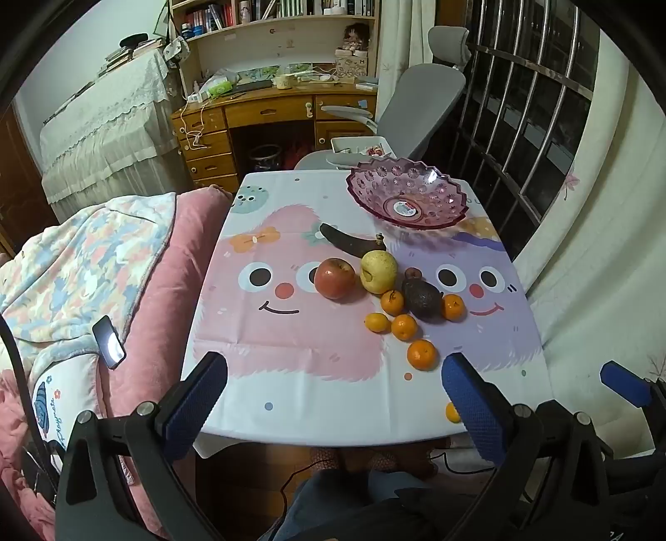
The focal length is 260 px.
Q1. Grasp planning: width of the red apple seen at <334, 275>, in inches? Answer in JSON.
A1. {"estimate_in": 2.7}

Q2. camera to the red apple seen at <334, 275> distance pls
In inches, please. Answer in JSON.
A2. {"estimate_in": 16.0}

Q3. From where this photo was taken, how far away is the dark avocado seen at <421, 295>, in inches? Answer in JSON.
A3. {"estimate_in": 15.3}

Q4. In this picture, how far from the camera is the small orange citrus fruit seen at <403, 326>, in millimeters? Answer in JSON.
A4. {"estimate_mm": 377}

